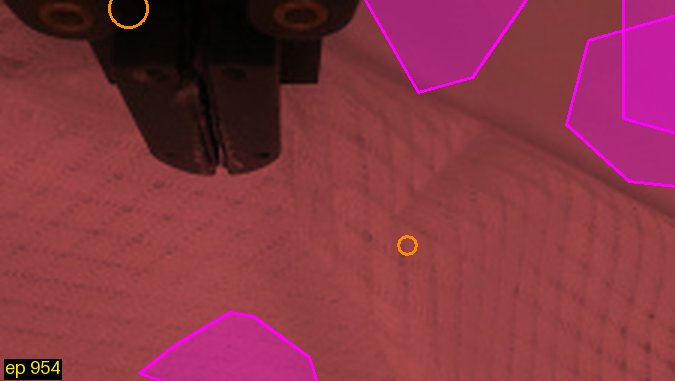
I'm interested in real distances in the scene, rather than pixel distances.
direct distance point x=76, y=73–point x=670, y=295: 16.1 centimetres
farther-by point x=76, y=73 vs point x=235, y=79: 3.5 centimetres
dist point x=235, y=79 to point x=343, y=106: 5.5 centimetres
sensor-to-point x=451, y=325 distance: 16.3 centimetres
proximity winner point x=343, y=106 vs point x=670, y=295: point x=343, y=106
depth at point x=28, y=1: 6.4 centimetres
